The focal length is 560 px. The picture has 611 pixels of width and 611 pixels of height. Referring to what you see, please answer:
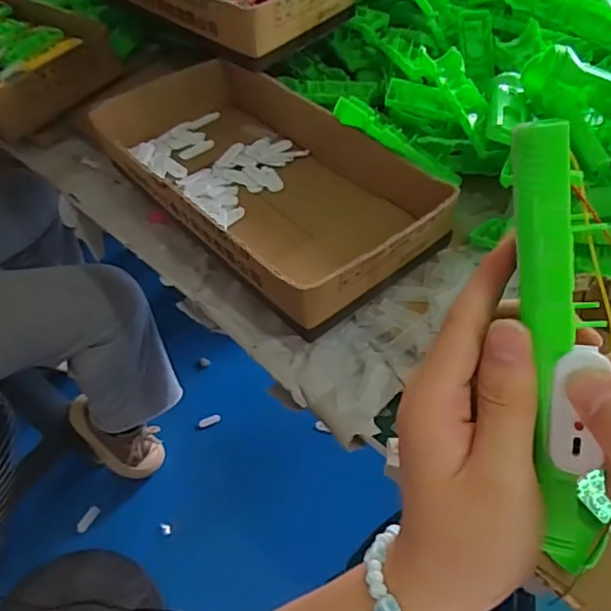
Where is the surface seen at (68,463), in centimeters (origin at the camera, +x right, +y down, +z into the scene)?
(-51.7, 34.4, 123.1)

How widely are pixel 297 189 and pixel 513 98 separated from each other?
270mm

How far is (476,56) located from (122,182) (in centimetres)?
50.6

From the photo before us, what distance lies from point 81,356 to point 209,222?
49.6 cm

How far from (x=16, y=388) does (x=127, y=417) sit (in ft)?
0.751

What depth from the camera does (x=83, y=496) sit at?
4.065 ft

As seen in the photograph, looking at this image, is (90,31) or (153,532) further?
(153,532)

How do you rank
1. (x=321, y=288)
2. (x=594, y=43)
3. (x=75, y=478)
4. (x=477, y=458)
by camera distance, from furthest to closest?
(x=75, y=478) > (x=594, y=43) > (x=321, y=288) > (x=477, y=458)

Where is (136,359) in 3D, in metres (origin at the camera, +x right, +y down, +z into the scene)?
(-0.308, 0.098, 1.026)

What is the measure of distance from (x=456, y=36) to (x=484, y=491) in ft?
2.377

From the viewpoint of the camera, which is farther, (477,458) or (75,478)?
(75,478)

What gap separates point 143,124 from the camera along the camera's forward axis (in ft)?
2.463

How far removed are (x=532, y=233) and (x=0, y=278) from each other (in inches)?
33.82

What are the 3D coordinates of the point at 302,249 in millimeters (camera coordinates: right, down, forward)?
(-3, -58, 588)

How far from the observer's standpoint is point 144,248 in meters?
0.688

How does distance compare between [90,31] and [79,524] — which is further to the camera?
[79,524]

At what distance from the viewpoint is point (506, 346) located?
0.203m

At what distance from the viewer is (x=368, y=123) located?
0.631 m

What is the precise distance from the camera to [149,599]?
3.814 feet

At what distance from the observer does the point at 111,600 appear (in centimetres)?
114.1

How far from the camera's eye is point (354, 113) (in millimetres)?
629

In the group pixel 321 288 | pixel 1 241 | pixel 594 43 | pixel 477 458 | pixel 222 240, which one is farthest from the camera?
pixel 1 241

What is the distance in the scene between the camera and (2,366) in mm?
888
